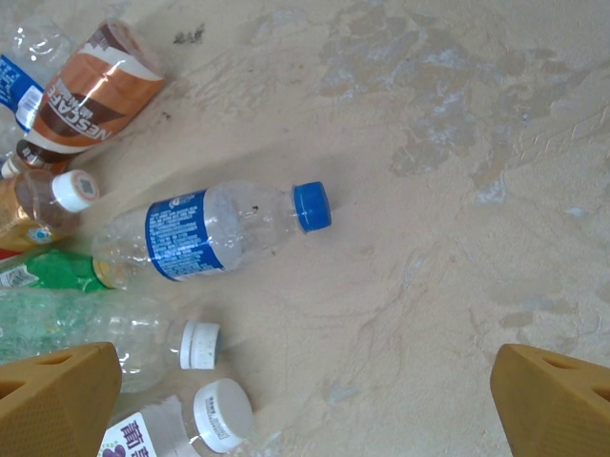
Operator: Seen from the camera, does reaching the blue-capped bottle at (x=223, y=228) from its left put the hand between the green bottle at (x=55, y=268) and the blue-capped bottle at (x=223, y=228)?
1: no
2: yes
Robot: 2
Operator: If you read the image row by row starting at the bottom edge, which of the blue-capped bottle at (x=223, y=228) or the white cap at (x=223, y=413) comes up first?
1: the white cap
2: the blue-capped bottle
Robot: 1
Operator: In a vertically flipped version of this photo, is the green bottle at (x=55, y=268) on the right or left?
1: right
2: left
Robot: 2
